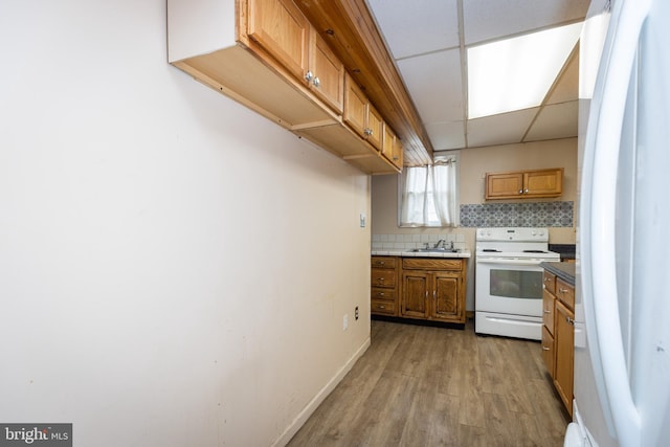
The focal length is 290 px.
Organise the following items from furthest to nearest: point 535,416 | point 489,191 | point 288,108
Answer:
point 489,191 → point 535,416 → point 288,108

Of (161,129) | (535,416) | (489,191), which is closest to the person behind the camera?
(161,129)

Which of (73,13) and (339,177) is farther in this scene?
(339,177)

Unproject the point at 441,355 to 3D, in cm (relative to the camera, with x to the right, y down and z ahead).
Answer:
(98, 122, 270)

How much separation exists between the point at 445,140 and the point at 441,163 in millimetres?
503

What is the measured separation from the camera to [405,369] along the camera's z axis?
2.45 meters

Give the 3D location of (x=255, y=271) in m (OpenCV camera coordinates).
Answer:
(-0.37, 0.23, 1.36)

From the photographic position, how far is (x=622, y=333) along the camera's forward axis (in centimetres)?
51

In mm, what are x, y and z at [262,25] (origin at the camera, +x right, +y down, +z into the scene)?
(-224, -609, 896)

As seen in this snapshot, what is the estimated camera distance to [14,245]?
64 cm

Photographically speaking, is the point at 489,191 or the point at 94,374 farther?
the point at 489,191

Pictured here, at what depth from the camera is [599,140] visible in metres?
0.47

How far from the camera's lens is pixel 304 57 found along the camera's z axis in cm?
112

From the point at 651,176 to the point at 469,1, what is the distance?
134 cm

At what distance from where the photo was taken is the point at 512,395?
206 centimetres

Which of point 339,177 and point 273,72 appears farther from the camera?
point 339,177

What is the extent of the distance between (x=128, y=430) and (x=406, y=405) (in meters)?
1.67

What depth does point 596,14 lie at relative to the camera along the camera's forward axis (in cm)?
75

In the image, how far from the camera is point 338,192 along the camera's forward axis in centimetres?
222

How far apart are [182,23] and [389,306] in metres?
3.41

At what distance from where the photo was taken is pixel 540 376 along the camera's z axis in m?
2.32

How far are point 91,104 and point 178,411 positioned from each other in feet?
3.24

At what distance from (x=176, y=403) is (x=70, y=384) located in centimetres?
36
